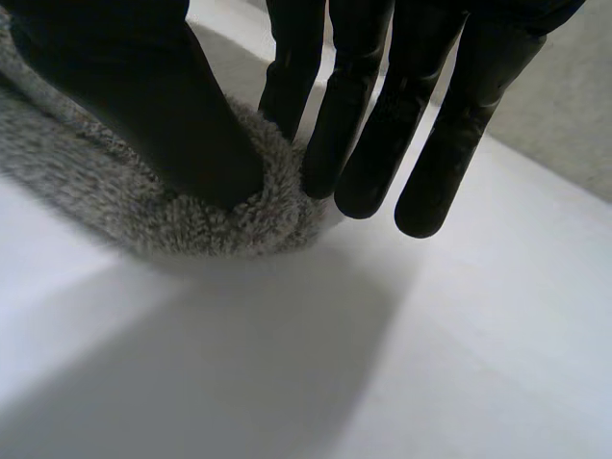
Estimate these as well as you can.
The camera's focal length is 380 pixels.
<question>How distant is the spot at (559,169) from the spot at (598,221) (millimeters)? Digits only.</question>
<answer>144</answer>
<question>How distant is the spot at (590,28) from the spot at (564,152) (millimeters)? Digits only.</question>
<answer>169</answer>
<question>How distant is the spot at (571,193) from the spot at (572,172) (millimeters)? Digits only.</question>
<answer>71</answer>
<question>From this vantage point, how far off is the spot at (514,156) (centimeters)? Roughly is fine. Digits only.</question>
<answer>58</answer>
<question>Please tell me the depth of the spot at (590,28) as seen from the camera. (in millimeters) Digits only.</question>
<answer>513</answer>
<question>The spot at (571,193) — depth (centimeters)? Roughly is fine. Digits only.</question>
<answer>53</answer>
